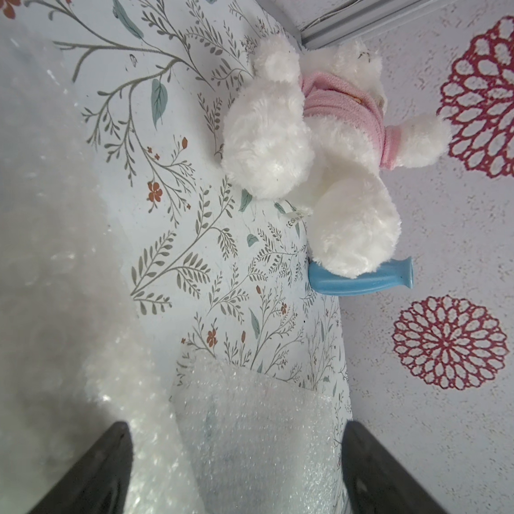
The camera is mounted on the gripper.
Please report the distance between the fingertips and the white plush toy near [306, 139]. Answer in centimeters. Reply in plain English.

Around 20.1cm to the white plush toy near [306, 139].

Please report the distance between the fingertips and the wrap near [250, 442]. Answer in centimeters. Reply in plain English.

Around 19.0cm to the wrap near [250, 442].

